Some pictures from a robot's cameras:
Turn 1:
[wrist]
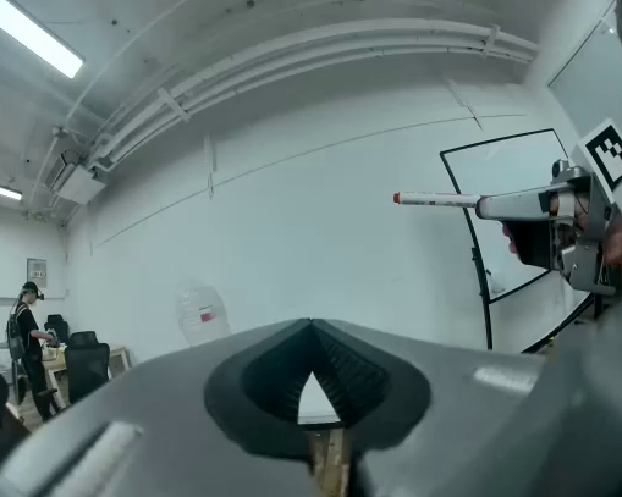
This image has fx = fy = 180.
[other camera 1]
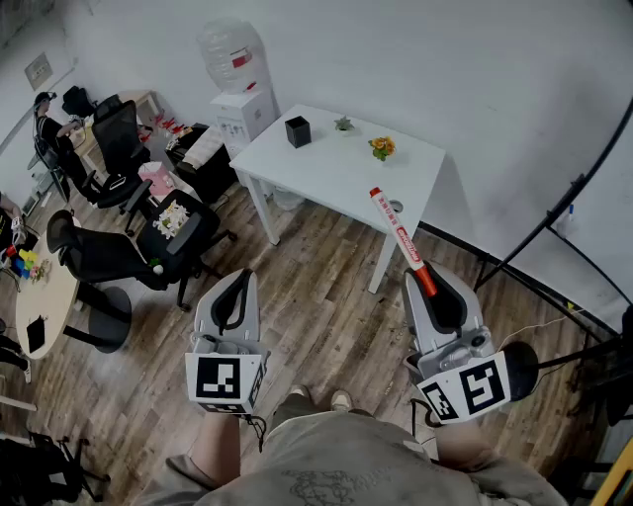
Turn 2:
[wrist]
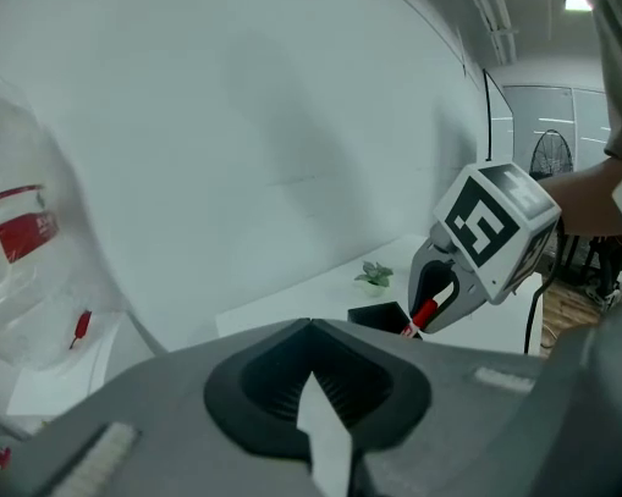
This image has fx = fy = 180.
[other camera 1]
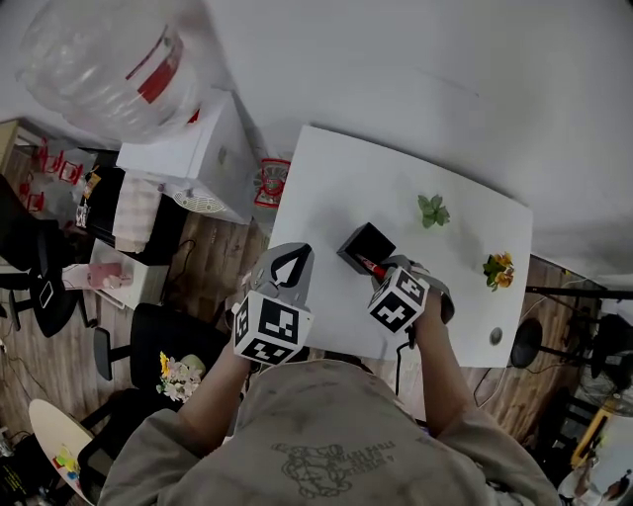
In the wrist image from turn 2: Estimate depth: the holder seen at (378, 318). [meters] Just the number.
0.31
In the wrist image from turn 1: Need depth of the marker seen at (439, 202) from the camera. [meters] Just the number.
0.19
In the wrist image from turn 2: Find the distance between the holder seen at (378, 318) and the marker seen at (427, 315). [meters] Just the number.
0.11
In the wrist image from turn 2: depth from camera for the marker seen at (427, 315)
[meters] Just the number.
0.21
